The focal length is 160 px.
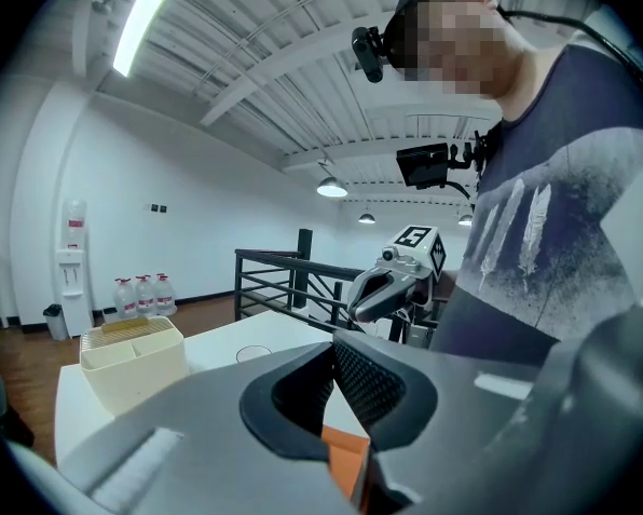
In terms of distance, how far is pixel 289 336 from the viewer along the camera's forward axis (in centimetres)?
58.6

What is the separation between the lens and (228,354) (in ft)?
1.369

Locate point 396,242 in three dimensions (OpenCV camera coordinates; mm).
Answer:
(126, -26, 258)

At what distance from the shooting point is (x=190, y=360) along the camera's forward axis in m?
0.343

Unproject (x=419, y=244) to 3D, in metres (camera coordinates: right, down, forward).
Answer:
(0.145, -0.019, 0.221)

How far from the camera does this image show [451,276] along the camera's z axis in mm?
262

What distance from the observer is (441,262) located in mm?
225

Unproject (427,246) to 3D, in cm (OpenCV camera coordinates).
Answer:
(15.1, -1.5, 20.7)

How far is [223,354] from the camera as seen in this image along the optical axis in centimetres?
41.3

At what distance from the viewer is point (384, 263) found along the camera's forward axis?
0.262 m

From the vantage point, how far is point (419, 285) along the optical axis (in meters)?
0.217

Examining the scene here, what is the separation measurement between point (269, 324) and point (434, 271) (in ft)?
2.144

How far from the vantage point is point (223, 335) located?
0.510m
